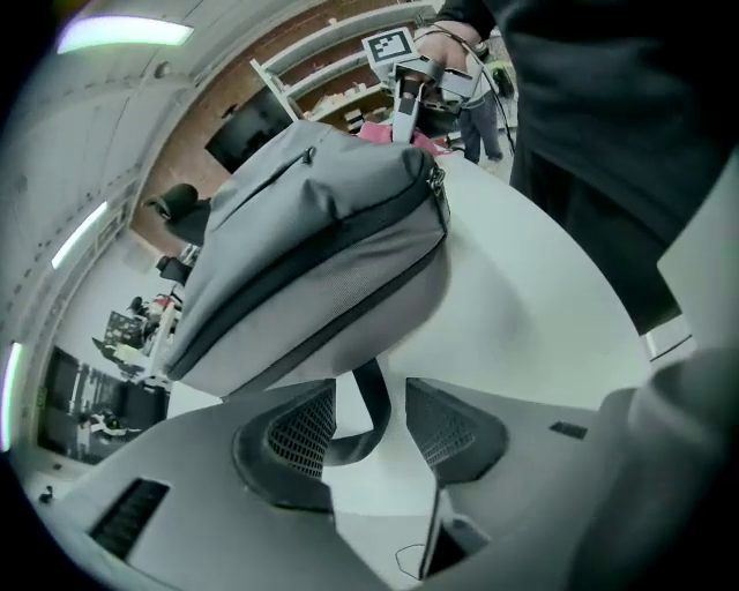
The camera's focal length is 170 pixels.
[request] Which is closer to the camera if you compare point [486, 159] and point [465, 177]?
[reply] point [465, 177]
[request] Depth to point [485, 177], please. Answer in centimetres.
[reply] 21.0 cm
